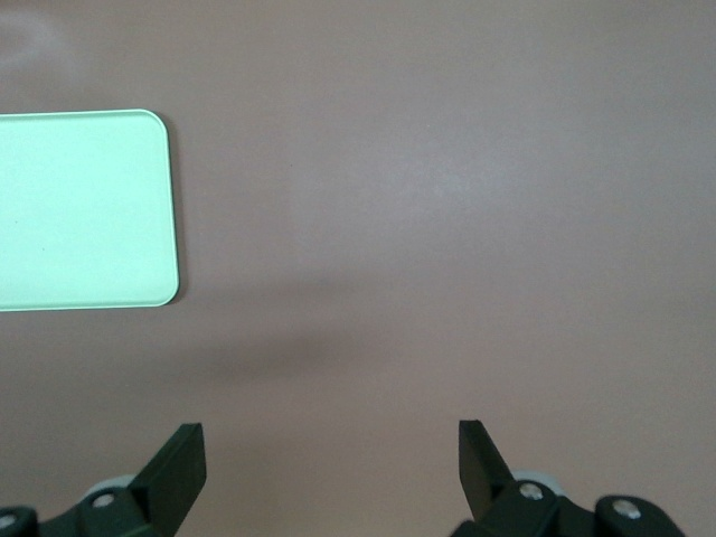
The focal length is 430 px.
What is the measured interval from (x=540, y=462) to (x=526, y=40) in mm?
578

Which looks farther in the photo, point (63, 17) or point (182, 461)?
point (63, 17)

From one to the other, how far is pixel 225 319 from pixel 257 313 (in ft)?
0.153

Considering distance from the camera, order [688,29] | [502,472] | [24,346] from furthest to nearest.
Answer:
1. [24,346]
2. [688,29]
3. [502,472]

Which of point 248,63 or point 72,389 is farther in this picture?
point 72,389

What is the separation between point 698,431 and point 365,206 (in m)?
0.566

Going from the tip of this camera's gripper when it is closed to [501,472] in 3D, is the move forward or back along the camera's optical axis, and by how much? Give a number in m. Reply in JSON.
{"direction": "back", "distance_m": 0.050}

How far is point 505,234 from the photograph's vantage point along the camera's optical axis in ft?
1.918

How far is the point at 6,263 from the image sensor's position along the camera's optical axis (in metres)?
0.598

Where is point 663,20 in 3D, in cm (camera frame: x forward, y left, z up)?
(55.2, -39.0, 32.1)

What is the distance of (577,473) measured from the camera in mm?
615

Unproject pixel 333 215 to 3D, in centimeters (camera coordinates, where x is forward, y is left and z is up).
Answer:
(58.7, 3.6, 7.4)

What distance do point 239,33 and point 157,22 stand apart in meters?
0.111

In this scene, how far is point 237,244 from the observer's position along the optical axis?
59.4 cm

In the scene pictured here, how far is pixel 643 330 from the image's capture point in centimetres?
59.3

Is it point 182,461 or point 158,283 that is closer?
point 182,461

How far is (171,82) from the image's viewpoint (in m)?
0.574

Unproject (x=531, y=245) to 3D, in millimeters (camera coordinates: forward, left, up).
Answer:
(585, -232, 34)

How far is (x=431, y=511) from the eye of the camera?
24.64 inches

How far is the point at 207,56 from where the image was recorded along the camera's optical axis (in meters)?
0.569

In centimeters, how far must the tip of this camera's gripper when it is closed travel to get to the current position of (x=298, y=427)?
49.0

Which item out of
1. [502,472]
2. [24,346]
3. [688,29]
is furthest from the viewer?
[24,346]

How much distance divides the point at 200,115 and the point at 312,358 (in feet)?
1.193

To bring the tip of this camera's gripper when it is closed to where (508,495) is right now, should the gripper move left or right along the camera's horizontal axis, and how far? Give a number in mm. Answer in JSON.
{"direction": "right", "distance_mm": 47}

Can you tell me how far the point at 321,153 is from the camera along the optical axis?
57.9 cm

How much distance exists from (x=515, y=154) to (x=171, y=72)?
47.1 cm

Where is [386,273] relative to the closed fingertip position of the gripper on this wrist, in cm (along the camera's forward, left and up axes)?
(43.0, -4.6, 5.5)
